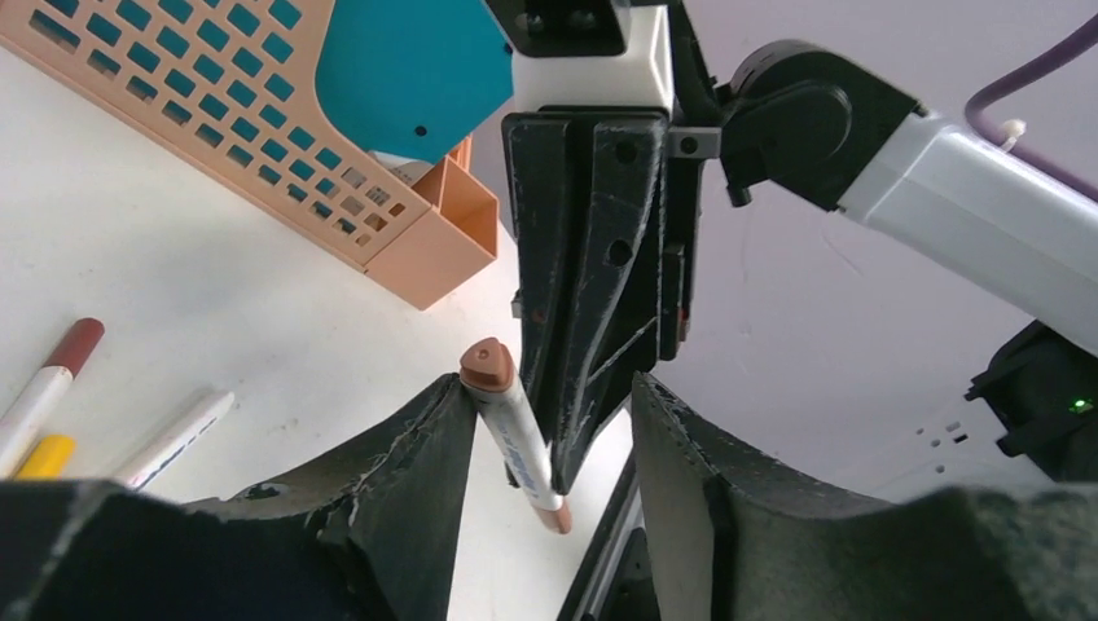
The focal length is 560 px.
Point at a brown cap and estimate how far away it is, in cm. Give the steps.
Location: (486, 359)
Edge pixels: (460, 364), (513, 364)
Size in the image = 513 − 460 = 53 px
Physical size ≈ 1.2 cm
Distance = focal length × physical size / size in the image = 560 × 1.2 / 53 = 12.7 cm
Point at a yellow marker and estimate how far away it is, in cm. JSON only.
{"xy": [47, 459], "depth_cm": 23.3}
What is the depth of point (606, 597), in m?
0.48
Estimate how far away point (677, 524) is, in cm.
9.4
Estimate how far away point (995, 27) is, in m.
0.54
